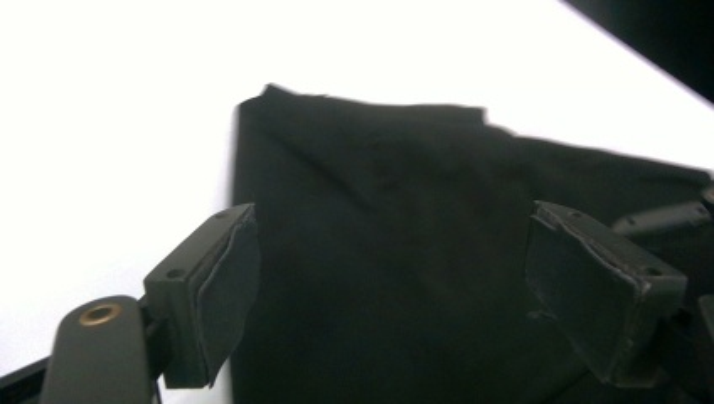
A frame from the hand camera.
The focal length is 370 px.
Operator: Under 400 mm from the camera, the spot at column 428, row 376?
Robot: Yes.
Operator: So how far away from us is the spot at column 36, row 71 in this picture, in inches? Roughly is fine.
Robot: 8 in.
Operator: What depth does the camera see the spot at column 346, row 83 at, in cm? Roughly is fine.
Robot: 25 cm.
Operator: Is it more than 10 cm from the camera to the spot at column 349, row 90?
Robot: Yes.
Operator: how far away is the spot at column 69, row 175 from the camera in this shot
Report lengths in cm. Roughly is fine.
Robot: 17 cm.
